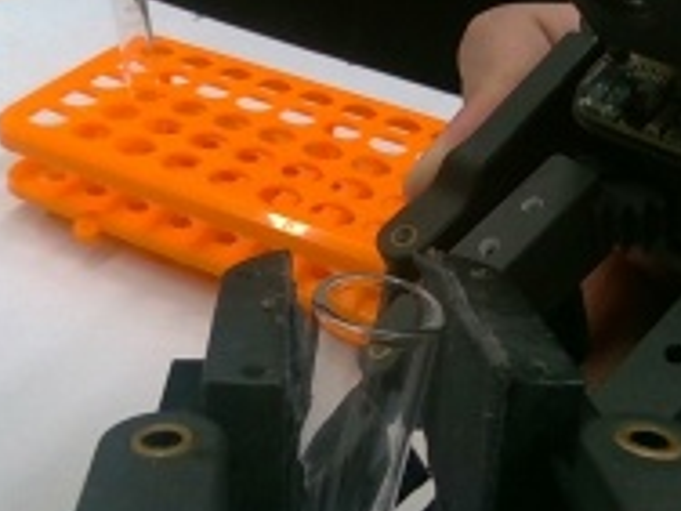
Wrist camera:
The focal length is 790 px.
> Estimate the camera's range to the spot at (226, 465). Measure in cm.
about 6.9 centimetres
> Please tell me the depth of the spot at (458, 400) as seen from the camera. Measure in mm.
about 87 millimetres
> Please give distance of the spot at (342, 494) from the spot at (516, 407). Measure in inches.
about 0.9 inches
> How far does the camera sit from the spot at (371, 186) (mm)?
about 330 millimetres
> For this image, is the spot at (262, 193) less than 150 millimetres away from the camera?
no
